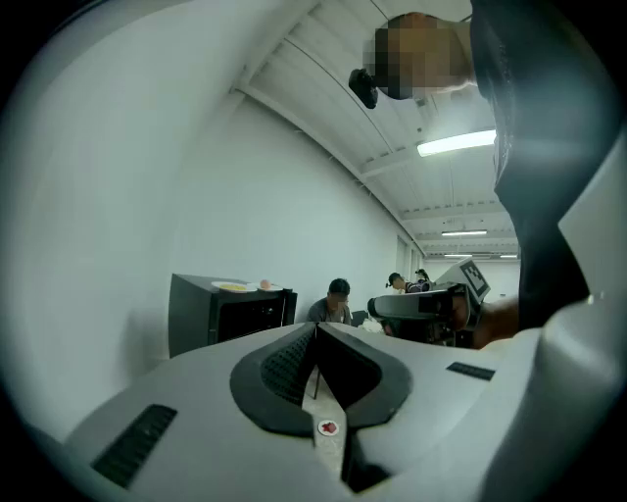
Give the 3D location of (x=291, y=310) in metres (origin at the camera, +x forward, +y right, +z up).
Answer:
(0.671, -0.105, -0.285)

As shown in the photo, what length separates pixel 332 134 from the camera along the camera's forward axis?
1623 mm

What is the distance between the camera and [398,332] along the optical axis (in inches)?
6.47

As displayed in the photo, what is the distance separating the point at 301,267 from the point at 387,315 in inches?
54.60

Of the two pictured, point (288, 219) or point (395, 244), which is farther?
point (395, 244)

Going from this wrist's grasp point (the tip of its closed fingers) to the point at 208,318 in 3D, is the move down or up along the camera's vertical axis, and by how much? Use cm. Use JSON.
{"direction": "down", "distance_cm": 14.1}

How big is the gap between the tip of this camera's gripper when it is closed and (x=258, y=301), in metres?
0.61

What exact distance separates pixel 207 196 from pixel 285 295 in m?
0.96

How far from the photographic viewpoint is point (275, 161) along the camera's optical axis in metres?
1.33

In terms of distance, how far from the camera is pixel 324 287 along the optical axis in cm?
173.7

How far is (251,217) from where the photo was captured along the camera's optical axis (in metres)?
1.19

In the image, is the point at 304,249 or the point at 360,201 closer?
the point at 304,249

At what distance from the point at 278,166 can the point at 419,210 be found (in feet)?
10.25

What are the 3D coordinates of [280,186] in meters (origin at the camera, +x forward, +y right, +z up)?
(1.369, -0.322, 0.627)

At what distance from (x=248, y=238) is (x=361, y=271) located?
5.668ft

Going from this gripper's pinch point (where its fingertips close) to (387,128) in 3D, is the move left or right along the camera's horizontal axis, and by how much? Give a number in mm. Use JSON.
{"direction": "right", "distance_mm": 878}

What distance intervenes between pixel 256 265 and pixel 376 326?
2.02 metres

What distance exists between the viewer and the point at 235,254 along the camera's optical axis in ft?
3.62

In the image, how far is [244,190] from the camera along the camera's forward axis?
1.14 metres

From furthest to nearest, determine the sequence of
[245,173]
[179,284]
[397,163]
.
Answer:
[397,163]
[245,173]
[179,284]

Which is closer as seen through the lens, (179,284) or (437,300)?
(437,300)

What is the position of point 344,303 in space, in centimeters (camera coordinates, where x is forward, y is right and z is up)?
(135.4, 29.5, -50.7)

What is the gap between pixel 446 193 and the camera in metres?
2.09

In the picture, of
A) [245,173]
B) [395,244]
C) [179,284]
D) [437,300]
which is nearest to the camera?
[437,300]

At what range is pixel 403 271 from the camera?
3980mm

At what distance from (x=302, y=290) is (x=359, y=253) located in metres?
1.14

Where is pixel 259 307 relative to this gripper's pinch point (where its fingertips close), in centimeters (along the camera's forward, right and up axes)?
(52.4, -25.8, -20.8)
